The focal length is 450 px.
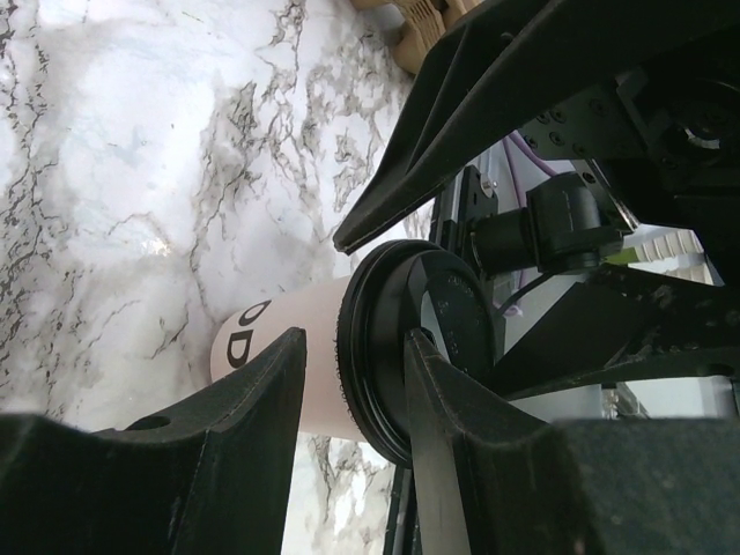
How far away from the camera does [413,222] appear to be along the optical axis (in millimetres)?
413

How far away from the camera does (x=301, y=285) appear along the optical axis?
29.2cm

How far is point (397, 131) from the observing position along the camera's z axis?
0.512 feet

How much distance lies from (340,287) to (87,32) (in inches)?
6.94

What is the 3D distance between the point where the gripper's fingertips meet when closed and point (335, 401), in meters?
0.028

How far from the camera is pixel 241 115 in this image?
0.279 metres

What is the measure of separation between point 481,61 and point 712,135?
6.8 cm

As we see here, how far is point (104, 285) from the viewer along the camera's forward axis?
0.201m

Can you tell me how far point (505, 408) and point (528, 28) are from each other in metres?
0.079

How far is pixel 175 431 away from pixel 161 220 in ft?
0.604

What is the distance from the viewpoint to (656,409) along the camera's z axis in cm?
96.2

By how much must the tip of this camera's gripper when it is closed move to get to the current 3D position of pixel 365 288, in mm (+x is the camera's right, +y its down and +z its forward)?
(4, -17, 16)

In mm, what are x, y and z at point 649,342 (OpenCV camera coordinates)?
(93, 20, 151)

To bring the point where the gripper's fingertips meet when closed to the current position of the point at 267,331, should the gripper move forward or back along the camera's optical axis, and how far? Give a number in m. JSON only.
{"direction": "forward", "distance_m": 0.055}

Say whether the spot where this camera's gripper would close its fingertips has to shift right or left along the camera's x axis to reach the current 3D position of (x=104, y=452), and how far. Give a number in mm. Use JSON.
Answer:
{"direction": "left", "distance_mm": 19}

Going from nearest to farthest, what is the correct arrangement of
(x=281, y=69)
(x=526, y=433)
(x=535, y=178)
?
(x=526, y=433) < (x=281, y=69) < (x=535, y=178)

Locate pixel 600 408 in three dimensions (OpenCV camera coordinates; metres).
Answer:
(0.387, 0.214, 0.764)

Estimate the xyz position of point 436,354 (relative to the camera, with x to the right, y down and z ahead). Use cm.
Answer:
(1.7, 1.9, 11.8)

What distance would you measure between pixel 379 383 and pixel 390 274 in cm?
4.0

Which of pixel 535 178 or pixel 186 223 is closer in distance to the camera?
pixel 186 223

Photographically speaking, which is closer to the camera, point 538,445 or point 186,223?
point 538,445

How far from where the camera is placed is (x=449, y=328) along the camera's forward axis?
185 millimetres

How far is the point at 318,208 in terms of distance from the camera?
31.8 centimetres

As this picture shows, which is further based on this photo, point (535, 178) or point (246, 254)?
point (535, 178)

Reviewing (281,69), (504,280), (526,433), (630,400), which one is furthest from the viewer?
(630,400)

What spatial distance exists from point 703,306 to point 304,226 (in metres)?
0.226

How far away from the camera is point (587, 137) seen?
0.144 m
